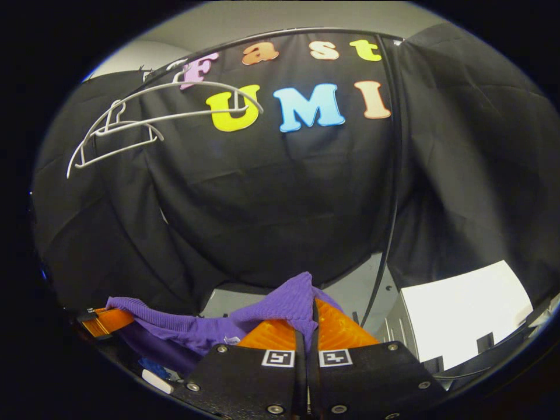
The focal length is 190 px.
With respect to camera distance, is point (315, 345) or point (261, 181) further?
point (261, 181)

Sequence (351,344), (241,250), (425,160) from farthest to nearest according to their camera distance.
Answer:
(241,250), (425,160), (351,344)

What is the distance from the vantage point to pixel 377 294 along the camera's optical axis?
104.9 cm

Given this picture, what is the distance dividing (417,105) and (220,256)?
5.705 ft

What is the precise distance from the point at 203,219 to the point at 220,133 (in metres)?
0.610

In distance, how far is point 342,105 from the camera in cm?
87.4

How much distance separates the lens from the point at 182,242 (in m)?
1.182

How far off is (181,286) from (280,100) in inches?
56.85

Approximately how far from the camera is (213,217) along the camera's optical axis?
1144 millimetres

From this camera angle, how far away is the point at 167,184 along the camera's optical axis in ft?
3.450

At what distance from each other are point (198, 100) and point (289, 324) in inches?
50.63

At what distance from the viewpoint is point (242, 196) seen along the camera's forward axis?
1098 mm

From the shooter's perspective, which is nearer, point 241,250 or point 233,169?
point 233,169

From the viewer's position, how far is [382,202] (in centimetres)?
113.4

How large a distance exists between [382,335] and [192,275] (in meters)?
1.236

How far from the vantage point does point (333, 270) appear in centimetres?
130.6

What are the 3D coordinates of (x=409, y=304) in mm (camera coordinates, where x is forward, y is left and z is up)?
(357, -345, -298)

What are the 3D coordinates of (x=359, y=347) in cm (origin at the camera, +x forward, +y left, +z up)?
(6.0, -3.5, -7.6)

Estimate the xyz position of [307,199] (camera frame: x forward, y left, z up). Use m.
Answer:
(1.097, -0.160, 0.069)

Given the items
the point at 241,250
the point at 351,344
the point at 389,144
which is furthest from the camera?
the point at 241,250

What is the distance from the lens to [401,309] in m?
0.393

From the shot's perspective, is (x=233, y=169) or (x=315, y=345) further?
(x=233, y=169)

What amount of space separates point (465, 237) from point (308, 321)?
0.976 meters
